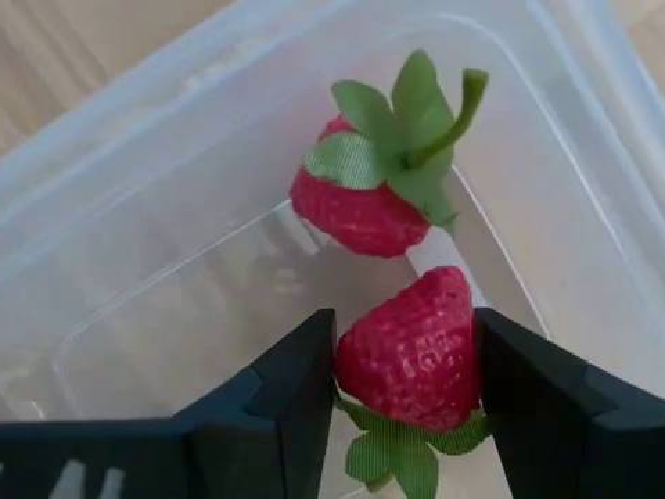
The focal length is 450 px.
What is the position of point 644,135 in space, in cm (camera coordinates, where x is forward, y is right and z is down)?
(10.5, 7.7, -2.8)

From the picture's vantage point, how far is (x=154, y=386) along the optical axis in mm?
129

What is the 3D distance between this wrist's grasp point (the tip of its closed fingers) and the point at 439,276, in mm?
20

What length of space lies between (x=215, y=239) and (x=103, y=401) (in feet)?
0.19

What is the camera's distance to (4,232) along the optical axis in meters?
0.13

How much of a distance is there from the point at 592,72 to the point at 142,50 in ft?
0.37

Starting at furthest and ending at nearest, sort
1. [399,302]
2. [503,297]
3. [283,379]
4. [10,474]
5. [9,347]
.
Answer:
[9,347] > [503,297] > [399,302] > [283,379] > [10,474]

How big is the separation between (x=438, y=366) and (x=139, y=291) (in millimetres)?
85

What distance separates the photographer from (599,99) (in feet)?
0.35

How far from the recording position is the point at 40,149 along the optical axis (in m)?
0.13

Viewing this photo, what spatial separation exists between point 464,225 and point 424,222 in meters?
0.03

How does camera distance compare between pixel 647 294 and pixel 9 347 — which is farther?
pixel 9 347

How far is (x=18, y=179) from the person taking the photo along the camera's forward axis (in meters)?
0.13

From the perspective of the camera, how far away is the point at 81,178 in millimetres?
126

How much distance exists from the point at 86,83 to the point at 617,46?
13.5 cm

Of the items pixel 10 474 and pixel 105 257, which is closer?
pixel 10 474

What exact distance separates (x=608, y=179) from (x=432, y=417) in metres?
0.07

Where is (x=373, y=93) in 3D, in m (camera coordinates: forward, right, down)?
(0.092, 0.009, -0.032)

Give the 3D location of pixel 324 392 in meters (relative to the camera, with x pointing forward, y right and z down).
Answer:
(0.088, -0.001, 0.028)

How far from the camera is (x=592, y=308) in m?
0.11

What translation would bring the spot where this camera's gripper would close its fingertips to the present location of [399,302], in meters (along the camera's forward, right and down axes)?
(-0.015, -0.004, -0.008)

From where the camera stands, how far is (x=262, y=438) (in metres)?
0.05

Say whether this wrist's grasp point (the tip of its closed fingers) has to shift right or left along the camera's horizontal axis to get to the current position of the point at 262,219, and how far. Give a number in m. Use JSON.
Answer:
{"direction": "left", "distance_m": 0.036}

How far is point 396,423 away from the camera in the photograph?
9.3cm

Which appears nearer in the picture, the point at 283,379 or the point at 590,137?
the point at 283,379

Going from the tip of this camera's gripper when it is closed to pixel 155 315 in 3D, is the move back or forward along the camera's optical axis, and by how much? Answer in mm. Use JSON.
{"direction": "forward", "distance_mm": 19}

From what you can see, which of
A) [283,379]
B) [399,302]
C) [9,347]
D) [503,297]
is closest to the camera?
[283,379]
